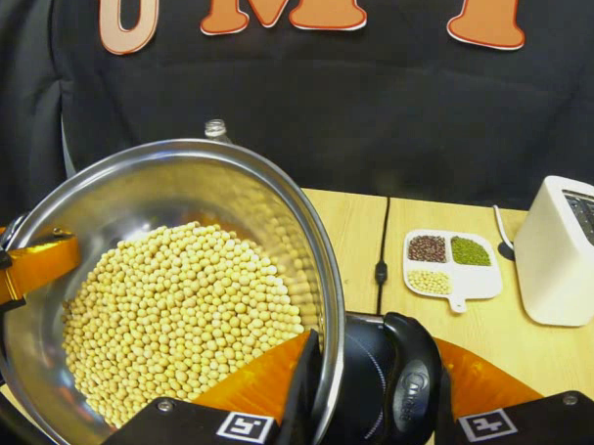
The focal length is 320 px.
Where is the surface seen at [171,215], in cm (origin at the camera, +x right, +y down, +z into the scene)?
(-10.6, -0.5, 24.8)

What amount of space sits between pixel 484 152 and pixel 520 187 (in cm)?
17.4

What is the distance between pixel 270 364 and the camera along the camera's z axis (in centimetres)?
11.2

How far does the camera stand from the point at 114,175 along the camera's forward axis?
222 millimetres

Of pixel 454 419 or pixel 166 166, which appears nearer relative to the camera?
pixel 454 419

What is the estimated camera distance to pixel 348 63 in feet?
1.84

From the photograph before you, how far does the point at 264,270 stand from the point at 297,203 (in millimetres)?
75

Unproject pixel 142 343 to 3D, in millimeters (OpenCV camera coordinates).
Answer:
(-104, 88, 171)

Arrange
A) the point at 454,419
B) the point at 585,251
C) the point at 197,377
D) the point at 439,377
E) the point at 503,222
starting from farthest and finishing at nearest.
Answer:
the point at 503,222, the point at 585,251, the point at 197,377, the point at 439,377, the point at 454,419

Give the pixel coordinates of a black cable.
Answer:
[381, 265]

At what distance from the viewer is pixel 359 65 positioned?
1.829 ft

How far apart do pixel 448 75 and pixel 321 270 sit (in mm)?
602

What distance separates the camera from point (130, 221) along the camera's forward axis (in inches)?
9.63

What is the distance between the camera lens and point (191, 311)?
0.20 m

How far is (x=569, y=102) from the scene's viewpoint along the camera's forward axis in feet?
1.49

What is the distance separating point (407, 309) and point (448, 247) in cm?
15.7

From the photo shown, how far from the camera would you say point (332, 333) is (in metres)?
0.12

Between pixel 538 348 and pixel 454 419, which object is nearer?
pixel 454 419

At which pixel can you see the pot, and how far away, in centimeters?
(173,182), 23.0 centimeters

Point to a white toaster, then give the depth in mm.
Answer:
(574, 250), 265 mm
